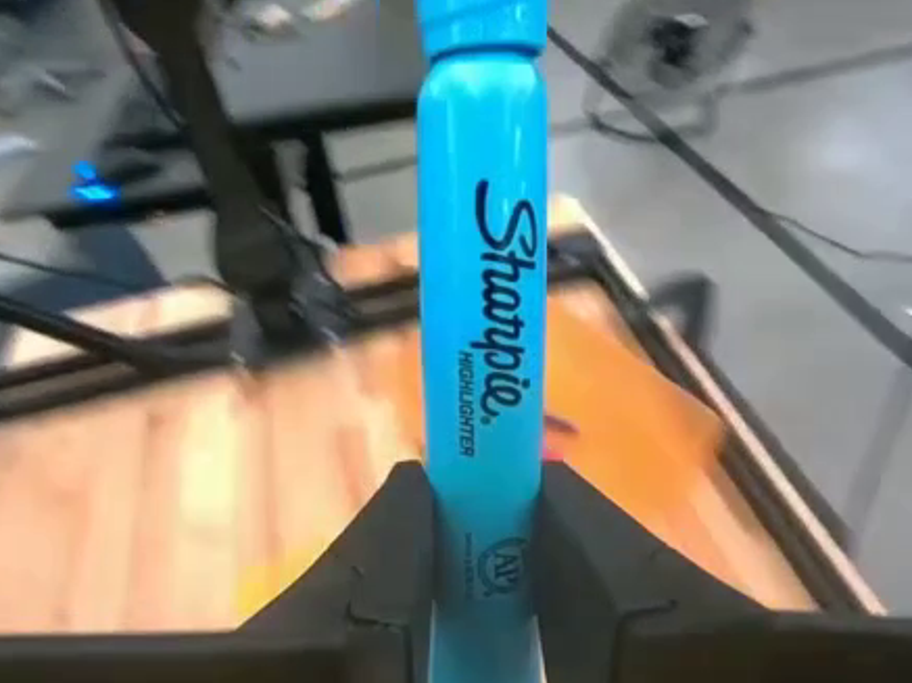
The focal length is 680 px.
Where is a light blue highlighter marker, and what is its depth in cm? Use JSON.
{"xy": [485, 95], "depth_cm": 8.1}
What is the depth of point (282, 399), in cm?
72.4
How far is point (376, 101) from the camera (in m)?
0.930
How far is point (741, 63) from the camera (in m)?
3.184
